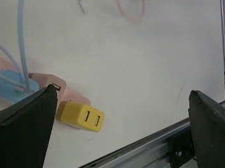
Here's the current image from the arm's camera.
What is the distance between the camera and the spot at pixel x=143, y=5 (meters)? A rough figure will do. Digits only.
0.51
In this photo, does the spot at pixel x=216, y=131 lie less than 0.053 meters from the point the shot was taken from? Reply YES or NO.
NO.
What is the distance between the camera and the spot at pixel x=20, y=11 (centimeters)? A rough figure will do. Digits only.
35
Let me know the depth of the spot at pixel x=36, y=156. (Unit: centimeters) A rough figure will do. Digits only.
13
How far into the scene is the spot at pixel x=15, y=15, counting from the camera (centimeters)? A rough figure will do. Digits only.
34
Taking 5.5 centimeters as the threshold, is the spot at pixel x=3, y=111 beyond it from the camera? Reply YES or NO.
YES.
